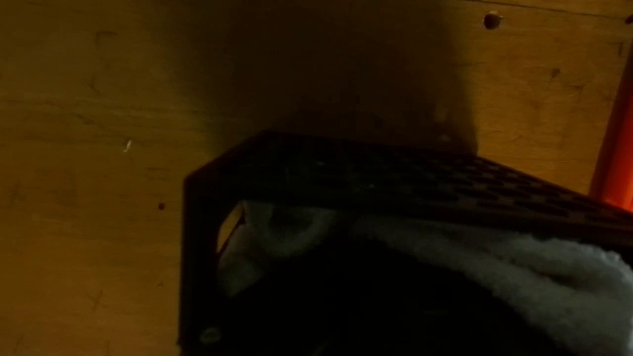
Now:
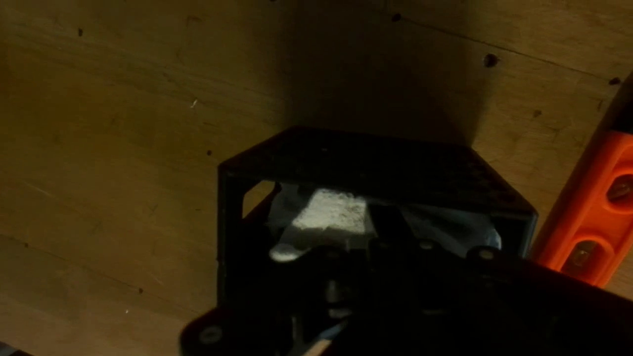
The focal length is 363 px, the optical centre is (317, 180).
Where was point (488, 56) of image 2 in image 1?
[489, 16]
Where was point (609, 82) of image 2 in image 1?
[625, 21]
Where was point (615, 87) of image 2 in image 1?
[631, 26]
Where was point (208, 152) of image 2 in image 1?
[160, 206]
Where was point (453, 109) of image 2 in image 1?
[460, 86]
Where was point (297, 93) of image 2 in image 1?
[265, 104]
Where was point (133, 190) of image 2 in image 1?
[62, 280]
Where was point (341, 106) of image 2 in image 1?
[325, 110]
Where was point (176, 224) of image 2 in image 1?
[134, 311]
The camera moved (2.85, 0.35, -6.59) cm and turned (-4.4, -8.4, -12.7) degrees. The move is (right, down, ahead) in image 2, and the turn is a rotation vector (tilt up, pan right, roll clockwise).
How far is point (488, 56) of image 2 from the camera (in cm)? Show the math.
Match in image 1: (489, 16)
Lens distortion: small
With the camera's turn undone = (489, 16) rotated by (4.4, 8.4, 12.7) degrees = (608, 18)
Parallax in x = 608 − 488 = 120 px
Pixels from centre = 608 − 317 = 291 px
Depth = (focal length × move right − pixels from centre × move ahead) / parallax = (363 × 2.85 − 291 × (-6.59)) / 120 = (1034.55 − (-1917.69)) / 120 = 2952.24 / 120 = 24.6 cm
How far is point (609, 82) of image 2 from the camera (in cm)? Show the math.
Match in image 1: (625, 21)
Lens distortion: small
With the camera's turn undone = (625, 21) rotated by (4.4, 8.4, 12.7) degrees = (783, 51)
Parallax in x = 783 − 609 = 174 px
Pixels from centre = 783 − 317 = 466 px
Depth = (focal length × move right − pixels from centre × move ahead) / parallax = (363 × 2.85 − 466 × (-6.59)) / 174 = (1034.55 − (-3070.94)) / 174 = 4105.49 / 174 = 23.6 cm
